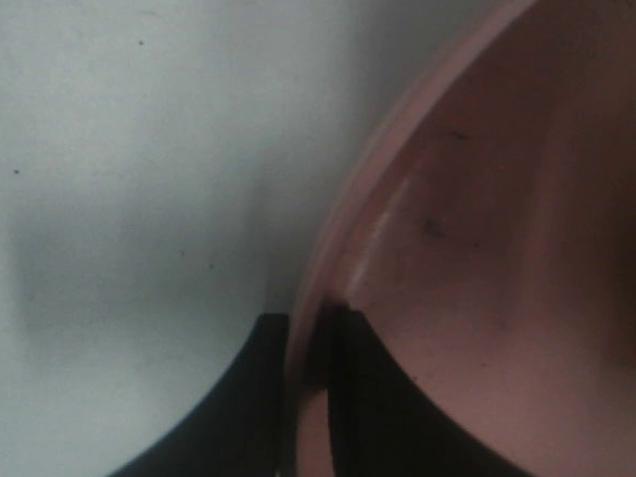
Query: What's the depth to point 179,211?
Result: 11.4 cm.
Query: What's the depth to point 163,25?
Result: 10.2 cm.
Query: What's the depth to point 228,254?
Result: 11.9 cm.
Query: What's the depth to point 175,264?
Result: 11.9 cm.
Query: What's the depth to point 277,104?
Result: 10.9 cm.
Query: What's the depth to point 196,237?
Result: 11.7 cm.
